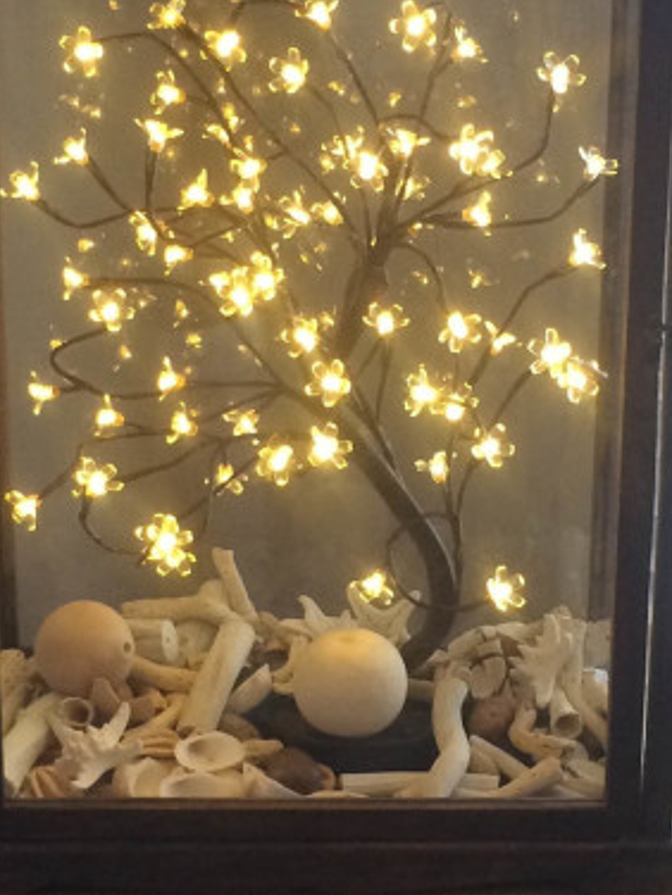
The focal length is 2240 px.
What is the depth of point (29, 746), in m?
1.426
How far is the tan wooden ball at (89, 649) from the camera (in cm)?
142.5
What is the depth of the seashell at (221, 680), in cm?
144.9
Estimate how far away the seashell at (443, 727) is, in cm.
141.9
